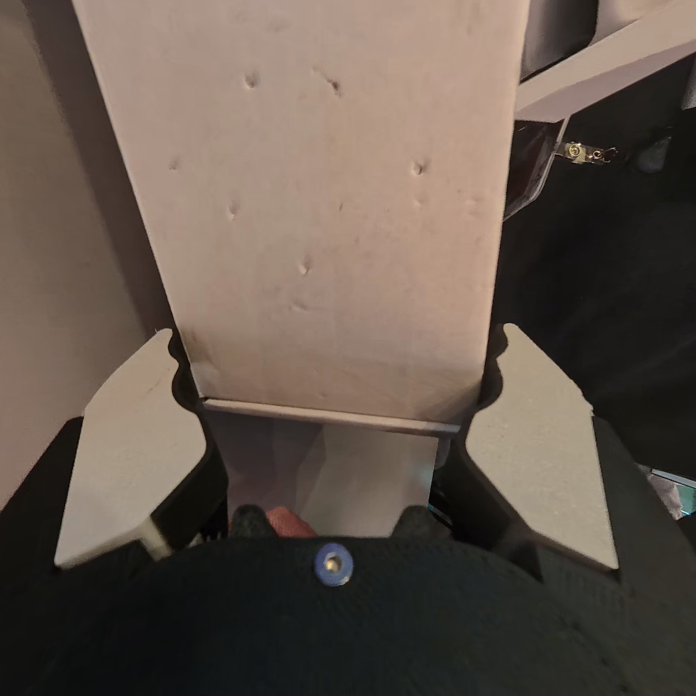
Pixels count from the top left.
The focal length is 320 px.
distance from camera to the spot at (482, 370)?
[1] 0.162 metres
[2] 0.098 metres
2

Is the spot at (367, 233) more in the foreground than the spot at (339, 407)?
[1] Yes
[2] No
1

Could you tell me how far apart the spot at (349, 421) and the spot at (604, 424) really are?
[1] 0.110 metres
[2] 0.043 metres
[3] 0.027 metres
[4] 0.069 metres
4

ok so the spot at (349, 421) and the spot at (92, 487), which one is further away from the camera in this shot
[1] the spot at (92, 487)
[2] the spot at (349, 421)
2

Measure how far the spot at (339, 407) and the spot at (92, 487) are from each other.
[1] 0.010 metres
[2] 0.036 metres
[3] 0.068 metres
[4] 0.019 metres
3

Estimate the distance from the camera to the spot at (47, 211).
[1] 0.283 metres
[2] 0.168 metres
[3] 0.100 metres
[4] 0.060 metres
3

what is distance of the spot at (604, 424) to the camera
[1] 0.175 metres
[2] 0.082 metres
2

